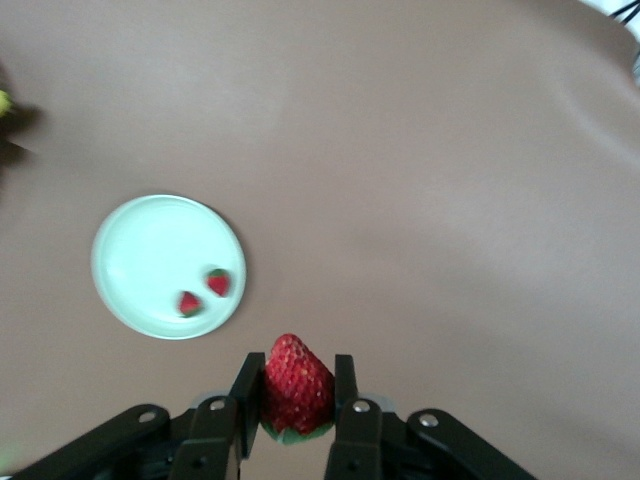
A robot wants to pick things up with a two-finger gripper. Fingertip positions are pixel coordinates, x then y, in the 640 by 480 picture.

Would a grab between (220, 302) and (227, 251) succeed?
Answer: No

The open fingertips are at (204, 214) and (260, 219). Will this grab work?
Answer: No

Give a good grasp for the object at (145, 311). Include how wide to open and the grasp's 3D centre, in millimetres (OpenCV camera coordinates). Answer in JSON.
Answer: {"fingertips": [[189, 277], [253, 282]], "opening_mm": 88, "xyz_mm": [-140, 50, 536]}

